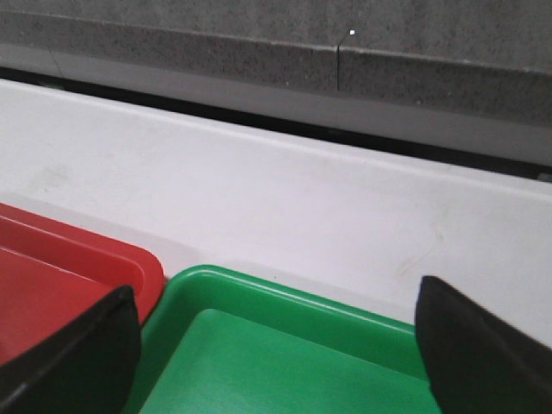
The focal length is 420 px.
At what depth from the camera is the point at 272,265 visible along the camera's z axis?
1.051 ft

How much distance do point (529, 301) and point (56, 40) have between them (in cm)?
51.5

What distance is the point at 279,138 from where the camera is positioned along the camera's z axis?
43.1 cm

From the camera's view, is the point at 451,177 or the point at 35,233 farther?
the point at 451,177

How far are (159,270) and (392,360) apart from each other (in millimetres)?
158

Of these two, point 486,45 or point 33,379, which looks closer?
point 33,379

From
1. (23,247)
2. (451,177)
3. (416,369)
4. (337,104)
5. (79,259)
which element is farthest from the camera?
(337,104)

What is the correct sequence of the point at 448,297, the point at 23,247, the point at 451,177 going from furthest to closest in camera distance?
the point at 451,177 > the point at 23,247 > the point at 448,297

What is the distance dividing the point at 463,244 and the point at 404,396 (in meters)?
0.127

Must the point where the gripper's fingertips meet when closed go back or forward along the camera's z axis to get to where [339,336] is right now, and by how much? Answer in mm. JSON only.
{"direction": "forward", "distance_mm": 147}

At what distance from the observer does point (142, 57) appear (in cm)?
44.0

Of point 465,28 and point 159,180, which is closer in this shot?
point 465,28

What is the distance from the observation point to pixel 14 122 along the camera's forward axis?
0.495 metres

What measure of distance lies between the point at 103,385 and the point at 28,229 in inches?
11.03

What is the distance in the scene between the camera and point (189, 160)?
42.0cm

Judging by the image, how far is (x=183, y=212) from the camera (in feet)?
1.216

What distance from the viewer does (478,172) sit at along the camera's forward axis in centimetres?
37.2

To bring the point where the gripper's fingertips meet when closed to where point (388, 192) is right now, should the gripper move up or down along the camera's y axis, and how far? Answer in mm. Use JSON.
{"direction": "up", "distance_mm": 36}

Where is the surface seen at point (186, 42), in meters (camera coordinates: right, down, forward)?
(-0.082, -0.146, 0.403)

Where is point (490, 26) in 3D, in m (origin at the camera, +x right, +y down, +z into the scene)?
(0.176, -0.139, 0.348)

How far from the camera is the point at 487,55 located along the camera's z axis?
31.7cm

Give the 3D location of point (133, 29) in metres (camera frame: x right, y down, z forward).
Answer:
(-0.137, -0.164, 0.419)

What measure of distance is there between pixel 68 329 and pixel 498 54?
1.102 feet

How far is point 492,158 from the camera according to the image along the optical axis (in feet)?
1.244

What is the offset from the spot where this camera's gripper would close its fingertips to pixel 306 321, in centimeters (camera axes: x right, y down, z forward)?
(1.8, 4.7, 15.2)

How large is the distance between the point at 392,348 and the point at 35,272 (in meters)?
0.269

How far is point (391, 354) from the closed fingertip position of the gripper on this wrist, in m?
0.165
